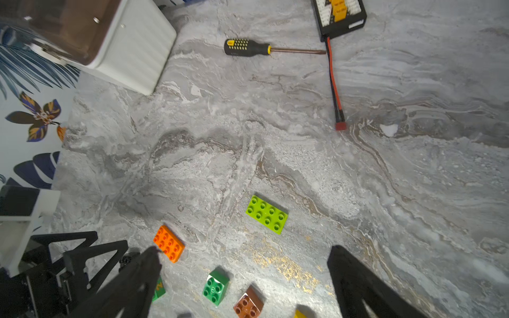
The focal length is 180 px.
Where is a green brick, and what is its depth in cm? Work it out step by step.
Position in the image: (267, 214)
Edge pixels: (249, 204), (284, 225)
Span in the image = √((284 - 249)² + (225 - 204)²) = 41 px
Actual span ≈ 6.3 cm
Depth = focal length · actual span / span in the image = 180 · 6.3 / 41 = 27.7 cm
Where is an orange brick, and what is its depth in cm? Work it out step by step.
Position in the image: (167, 241)
Edge pixels: (157, 232), (180, 255)
Span in the image = √((180 - 157)² + (255 - 232)²) = 33 px
Actual span ≈ 6.4 cm
Depth = focal length · actual span / span in the image = 180 · 6.4 / 33 = 34.9 cm
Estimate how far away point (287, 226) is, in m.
0.28
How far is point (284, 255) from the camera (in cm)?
27.6
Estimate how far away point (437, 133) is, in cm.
24.4
